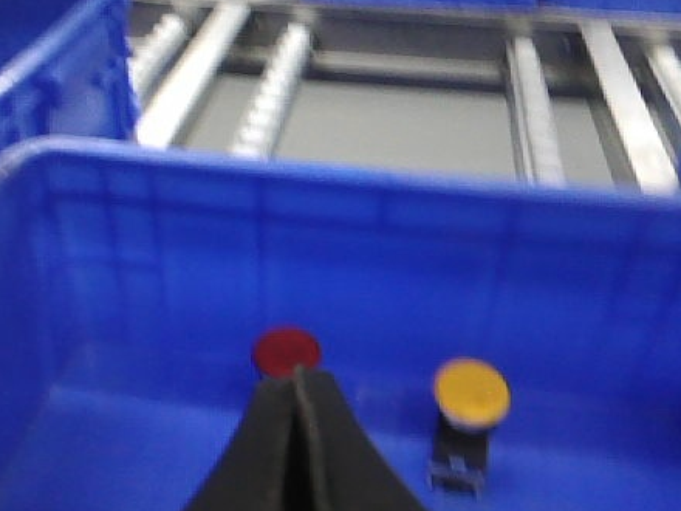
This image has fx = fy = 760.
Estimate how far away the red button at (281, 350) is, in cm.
40.8
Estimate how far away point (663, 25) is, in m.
0.915
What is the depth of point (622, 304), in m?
0.417
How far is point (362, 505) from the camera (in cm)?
7.8
